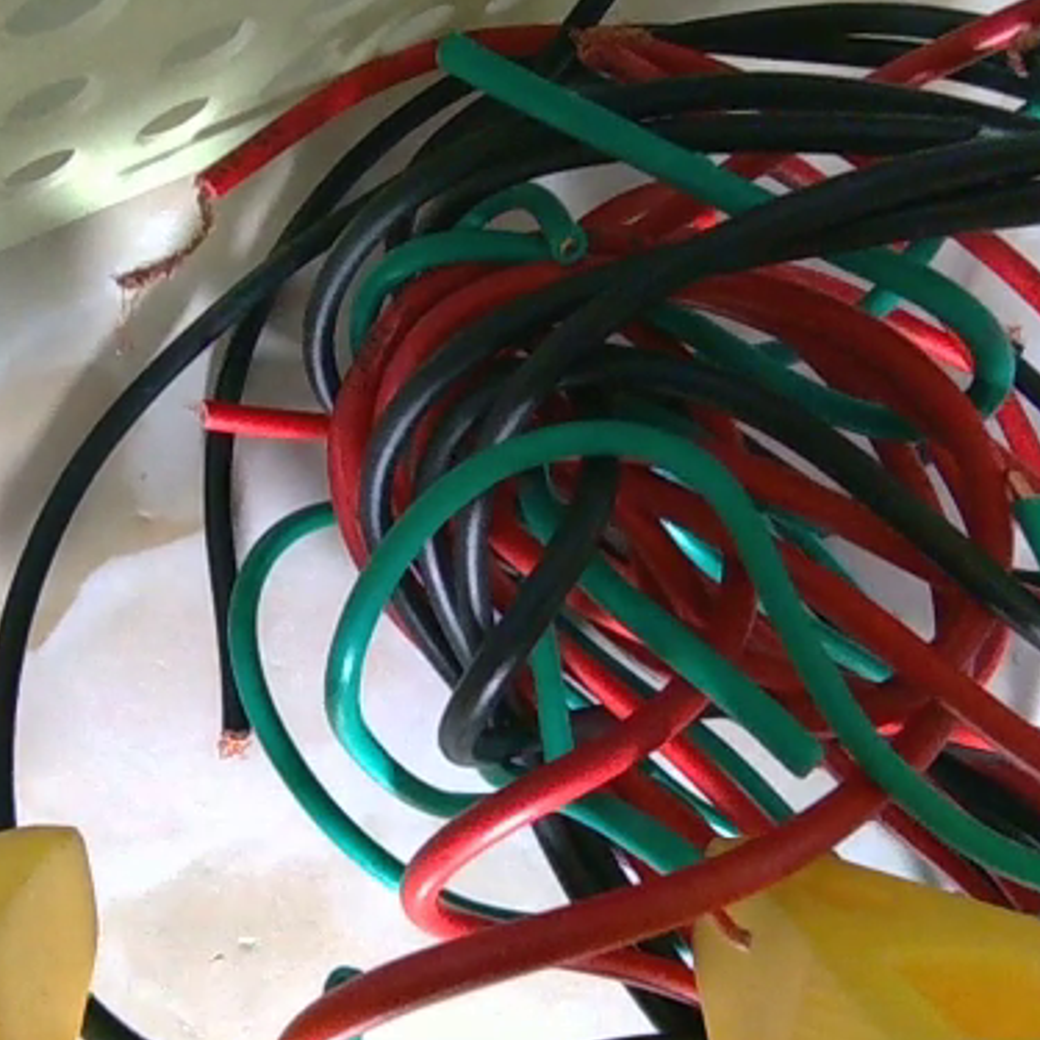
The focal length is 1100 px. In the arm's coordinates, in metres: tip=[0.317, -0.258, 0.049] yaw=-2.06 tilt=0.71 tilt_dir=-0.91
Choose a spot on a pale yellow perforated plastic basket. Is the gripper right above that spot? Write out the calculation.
Pale yellow perforated plastic basket: at (26, 18)
Spot straight below the gripper: (396, 890)
Error right in the picture ≈ -0.035 m
Error up in the picture ≈ 0.061 m
Picture right, in the arm's axes = (cos(yaw), sin(yaw)) = (cos(-2.06), sin(-2.06)) = (-0.470, -0.883)
Picture up, in the arm's axes = (-sin(yaw), cos(yaw)) = (0.883, -0.470)
Move = error right × picture right + error up × picture up = -0.035 × (-0.470, -0.883) + 0.061 × (0.883, -0.470) = (0.070, 0.002) m
Goal = tip + move = (0.317, -0.258) + (0.070, 0.002) = (0.387, -0.256) m
Distance to move = √(0.070² + 0.002²) = 0.070 m
Lined up (within 0.02 m)? 0.070 ≥ 0.02, so no
